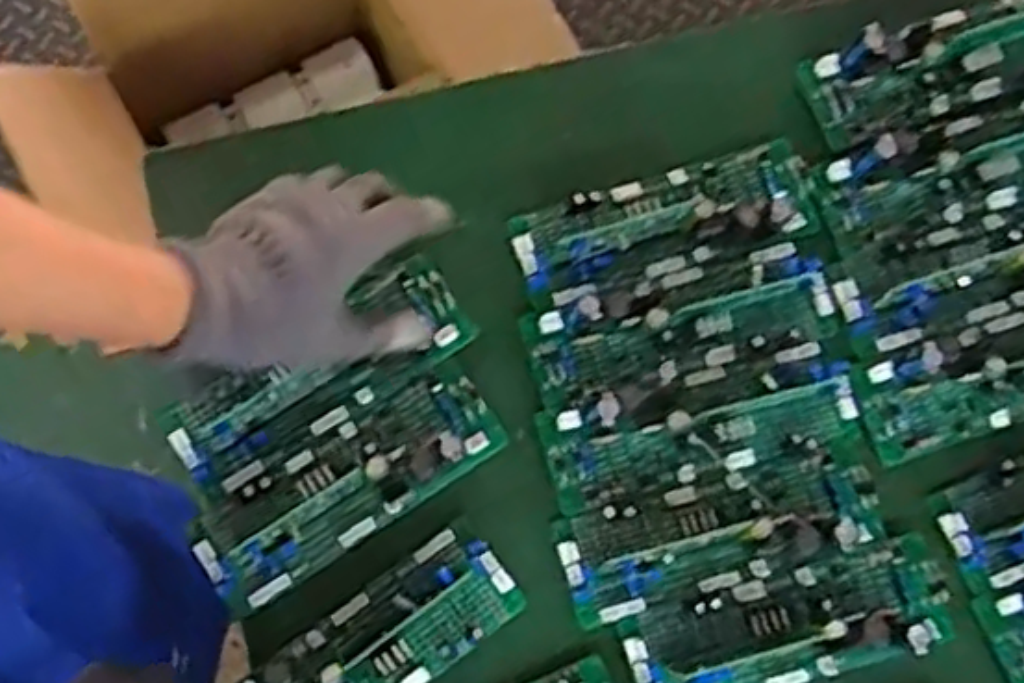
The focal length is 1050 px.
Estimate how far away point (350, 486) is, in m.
0.560
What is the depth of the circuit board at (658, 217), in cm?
61.0
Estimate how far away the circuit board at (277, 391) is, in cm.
58.6
